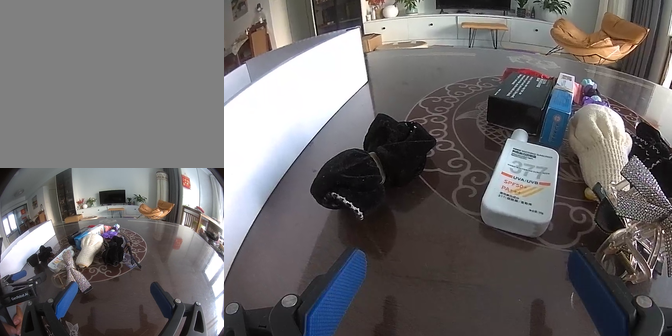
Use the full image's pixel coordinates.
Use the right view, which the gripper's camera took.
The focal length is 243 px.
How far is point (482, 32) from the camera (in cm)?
246.9
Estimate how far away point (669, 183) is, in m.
0.16
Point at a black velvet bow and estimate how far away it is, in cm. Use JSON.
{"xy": [372, 167], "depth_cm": 15.2}
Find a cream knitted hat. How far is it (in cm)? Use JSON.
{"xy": [599, 144], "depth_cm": 18.5}
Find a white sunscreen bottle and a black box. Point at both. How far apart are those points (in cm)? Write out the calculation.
White sunscreen bottle: pixel (520, 189), depth ~ 16.1 cm
Black box: pixel (519, 98), depth ~ 23.1 cm
Gap across the image ~ 9.0 cm
Depth gap = 23.1 - 16.1 = 7.0 cm
Total distance = sqrt(gap across the image**2 + depth gap**2) = sqrt(9.0**2 + 7.0**2) = 11.4 cm
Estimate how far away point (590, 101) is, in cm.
28.7
